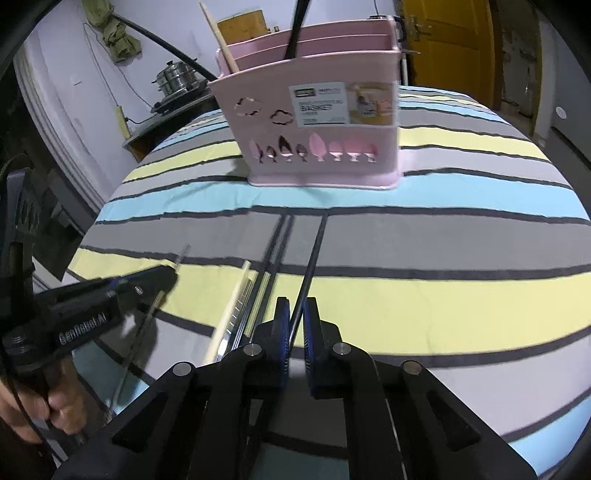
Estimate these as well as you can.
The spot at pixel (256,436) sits 3.4 in from the camera.
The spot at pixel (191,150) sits 12.7 in from the camera.
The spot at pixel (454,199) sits 5.6 in from the camera.
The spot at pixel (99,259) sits 8.7 in from the camera.
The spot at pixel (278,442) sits 3.3 in from the camera.
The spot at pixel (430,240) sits 5.1 in from the camera.
